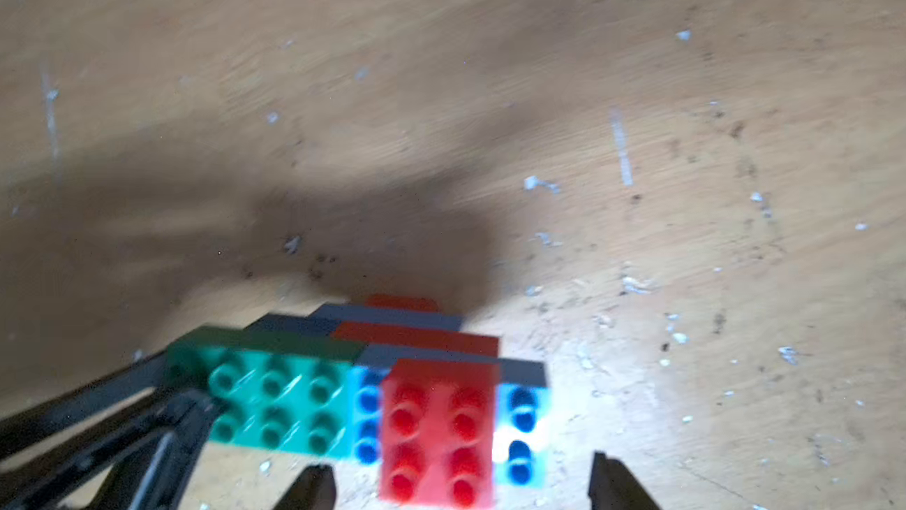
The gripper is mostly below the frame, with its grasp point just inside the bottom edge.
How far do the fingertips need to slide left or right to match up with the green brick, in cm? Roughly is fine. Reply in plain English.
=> Relative to the jaws, the side-to-side position of the green brick is 6cm to the left.
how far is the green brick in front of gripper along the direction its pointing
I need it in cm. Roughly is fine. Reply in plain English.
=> Projected onto the approach axis, the distance from the fingertips to the green brick comes to 5cm.
